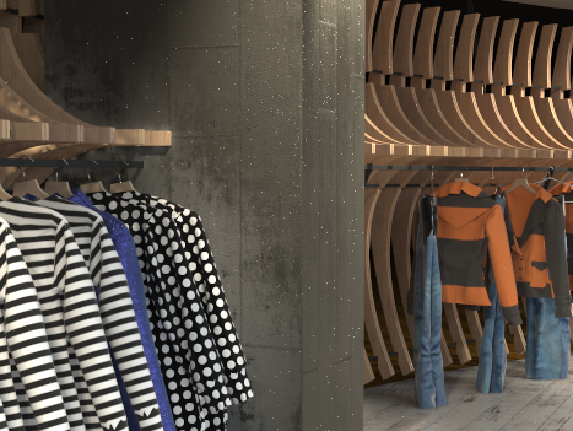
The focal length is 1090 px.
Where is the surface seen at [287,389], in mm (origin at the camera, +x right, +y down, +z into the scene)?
(5, 652, 4077)

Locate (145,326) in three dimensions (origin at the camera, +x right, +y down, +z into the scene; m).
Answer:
(-0.47, 0.37, 3.70)

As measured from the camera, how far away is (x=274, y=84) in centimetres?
405

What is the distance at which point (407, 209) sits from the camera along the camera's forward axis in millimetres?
7270

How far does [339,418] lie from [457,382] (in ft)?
9.64

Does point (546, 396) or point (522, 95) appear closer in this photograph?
point (546, 396)

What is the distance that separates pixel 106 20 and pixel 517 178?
419cm

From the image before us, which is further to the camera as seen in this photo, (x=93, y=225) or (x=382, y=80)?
(x=382, y=80)

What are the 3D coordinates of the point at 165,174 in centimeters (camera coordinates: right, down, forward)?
(-46, -15, 427)

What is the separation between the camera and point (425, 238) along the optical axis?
21.0 ft

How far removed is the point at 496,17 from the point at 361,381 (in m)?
3.89

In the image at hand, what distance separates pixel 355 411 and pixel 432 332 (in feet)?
6.44

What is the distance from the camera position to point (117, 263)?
11.6 feet

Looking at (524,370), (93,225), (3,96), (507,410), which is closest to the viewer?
(93,225)

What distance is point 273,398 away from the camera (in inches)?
162

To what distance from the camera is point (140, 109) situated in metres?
4.30

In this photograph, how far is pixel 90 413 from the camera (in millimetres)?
3574

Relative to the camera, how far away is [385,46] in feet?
23.3

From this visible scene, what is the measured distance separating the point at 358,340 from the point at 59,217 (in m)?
1.62

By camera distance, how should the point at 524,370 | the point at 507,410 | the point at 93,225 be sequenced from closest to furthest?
the point at 93,225 < the point at 507,410 < the point at 524,370

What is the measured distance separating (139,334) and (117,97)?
1183 mm

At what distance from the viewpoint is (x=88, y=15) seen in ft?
14.4

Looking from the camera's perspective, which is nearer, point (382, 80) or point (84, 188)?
point (84, 188)
